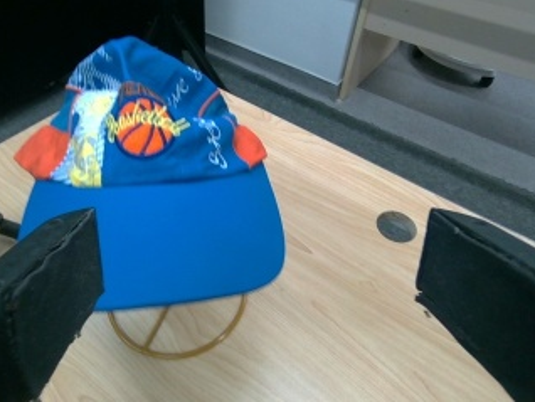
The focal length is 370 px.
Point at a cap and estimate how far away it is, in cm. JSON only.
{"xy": [145, 153], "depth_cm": 19.3}
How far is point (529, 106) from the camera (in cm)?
154.3
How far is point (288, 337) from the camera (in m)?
0.379
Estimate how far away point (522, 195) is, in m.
1.247
